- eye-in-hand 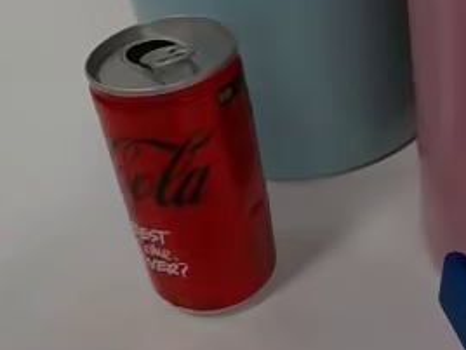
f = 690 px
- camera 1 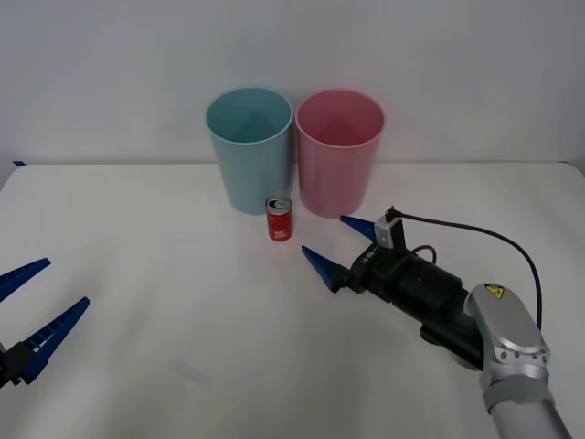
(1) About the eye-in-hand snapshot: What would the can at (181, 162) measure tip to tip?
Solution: 11.0 cm
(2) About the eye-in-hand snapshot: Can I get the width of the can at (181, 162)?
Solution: 4.9 cm
